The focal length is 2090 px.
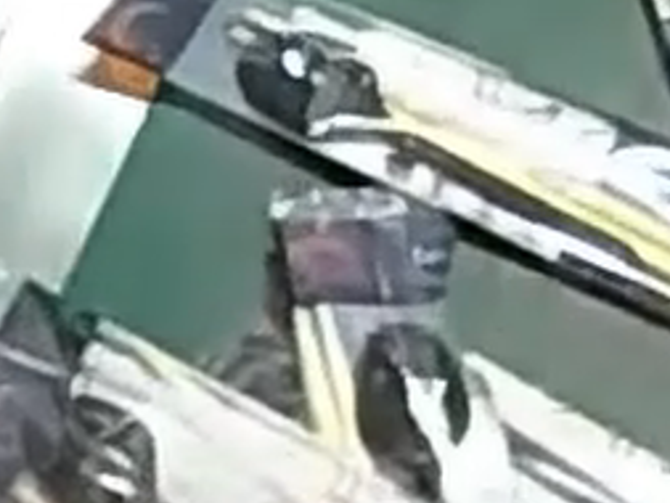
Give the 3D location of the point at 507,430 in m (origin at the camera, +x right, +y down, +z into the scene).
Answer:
(0.046, 0.048, 0.559)

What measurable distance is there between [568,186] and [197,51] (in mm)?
110

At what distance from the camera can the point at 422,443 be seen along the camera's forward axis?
1.781ft

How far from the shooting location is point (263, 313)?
0.57 meters

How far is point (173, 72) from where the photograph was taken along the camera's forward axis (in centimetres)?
59.1

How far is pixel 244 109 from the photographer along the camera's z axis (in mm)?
591

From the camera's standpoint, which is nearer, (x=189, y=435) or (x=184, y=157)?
(x=189, y=435)

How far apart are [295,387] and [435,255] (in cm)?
5.2

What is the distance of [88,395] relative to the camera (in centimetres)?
54.9

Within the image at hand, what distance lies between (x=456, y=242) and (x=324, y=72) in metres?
0.06

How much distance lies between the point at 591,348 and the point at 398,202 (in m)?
0.07

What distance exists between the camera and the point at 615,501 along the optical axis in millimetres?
554

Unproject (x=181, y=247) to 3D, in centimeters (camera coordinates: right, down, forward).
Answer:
(-4.2, -0.1, 58.3)

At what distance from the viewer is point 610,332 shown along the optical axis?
571 millimetres

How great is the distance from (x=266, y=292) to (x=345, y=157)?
44 millimetres

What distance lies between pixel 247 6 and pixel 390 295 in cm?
9.5

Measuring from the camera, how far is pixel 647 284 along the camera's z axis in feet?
1.89

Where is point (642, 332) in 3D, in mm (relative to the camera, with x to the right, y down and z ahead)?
(84, 22, 572)

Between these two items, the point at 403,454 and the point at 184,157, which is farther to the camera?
the point at 184,157

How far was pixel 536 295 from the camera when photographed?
573 mm
